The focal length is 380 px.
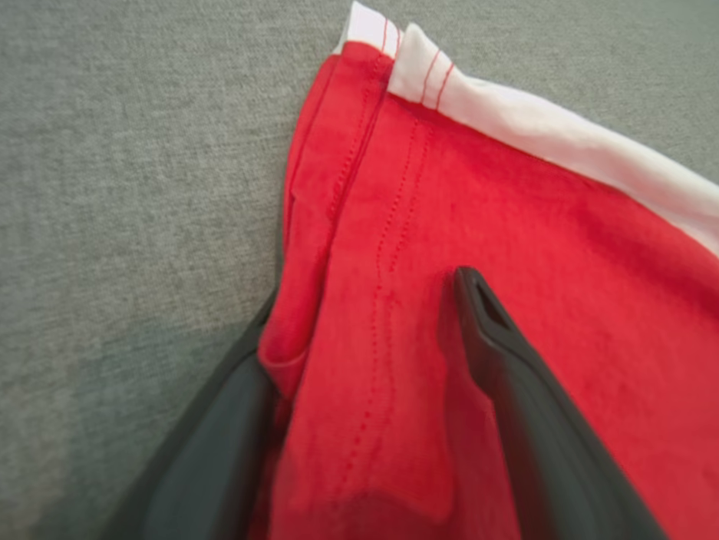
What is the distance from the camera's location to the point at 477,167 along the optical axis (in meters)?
0.116

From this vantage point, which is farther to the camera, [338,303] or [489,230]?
[489,230]

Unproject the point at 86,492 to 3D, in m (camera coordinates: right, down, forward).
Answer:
(-0.050, 0.041, 0.068)

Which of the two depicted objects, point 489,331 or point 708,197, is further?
point 708,197

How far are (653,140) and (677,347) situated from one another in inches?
3.81

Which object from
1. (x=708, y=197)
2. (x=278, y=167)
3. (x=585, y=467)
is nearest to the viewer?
(x=585, y=467)

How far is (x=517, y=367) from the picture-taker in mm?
74

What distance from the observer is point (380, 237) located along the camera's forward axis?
0.318ft

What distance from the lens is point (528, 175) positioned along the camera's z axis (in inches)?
4.73

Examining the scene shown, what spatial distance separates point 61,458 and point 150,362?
22mm

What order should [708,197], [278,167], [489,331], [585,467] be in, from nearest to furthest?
[585,467]
[489,331]
[278,167]
[708,197]

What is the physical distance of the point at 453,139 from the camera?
117 mm

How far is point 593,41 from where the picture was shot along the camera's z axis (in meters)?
0.171

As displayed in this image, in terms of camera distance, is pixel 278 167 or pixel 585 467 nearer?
pixel 585 467

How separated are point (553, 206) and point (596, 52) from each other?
0.356 feet

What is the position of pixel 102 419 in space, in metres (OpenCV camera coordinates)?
(-0.049, 0.029, 0.073)

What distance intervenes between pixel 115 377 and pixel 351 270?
2.10 inches

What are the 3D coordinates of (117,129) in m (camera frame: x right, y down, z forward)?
(-0.060, -0.035, 0.092)

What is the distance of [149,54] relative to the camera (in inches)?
3.99

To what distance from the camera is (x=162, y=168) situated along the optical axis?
9.2 cm

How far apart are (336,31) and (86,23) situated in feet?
0.244

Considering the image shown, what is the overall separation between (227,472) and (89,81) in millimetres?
99

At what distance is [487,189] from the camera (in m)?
0.115
